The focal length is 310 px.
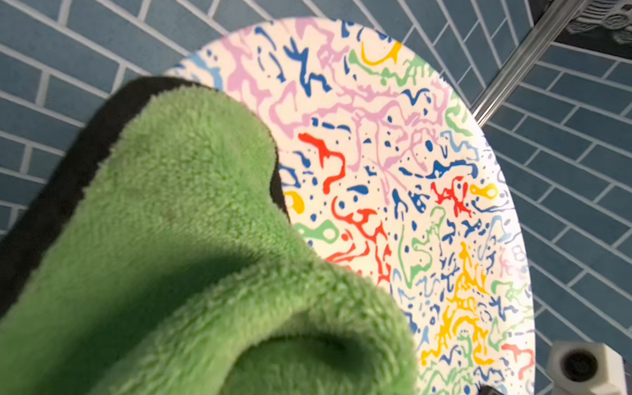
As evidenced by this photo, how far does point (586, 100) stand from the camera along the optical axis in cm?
65.8

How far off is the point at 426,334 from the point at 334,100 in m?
0.119

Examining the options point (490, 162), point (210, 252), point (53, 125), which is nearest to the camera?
point (210, 252)

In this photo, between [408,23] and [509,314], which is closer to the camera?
[509,314]

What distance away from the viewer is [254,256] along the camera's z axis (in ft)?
0.195

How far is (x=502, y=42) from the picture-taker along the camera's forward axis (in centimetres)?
68.8

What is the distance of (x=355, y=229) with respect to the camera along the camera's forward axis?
0.466ft

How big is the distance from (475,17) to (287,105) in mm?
620

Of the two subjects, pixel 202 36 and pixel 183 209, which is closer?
pixel 183 209

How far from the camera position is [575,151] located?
641mm

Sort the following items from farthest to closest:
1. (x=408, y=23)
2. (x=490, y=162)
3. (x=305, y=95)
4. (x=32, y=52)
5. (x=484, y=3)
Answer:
(x=484, y=3), (x=408, y=23), (x=32, y=52), (x=490, y=162), (x=305, y=95)

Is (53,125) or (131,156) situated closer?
(131,156)

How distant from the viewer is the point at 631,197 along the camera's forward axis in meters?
0.574

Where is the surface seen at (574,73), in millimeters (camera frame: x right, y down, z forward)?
(477, -210, 684)

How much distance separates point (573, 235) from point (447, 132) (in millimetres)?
579

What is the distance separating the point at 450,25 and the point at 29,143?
2.060ft

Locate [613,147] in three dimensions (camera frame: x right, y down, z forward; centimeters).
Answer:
(49.9, -7.2, 61.1)

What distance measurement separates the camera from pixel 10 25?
0.909 feet

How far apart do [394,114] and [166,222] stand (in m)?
0.125

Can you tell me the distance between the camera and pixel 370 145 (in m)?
0.150

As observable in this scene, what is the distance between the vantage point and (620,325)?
52.7 cm

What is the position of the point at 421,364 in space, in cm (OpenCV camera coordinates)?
(5.3, 8.0, 15.7)

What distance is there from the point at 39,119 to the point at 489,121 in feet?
2.630
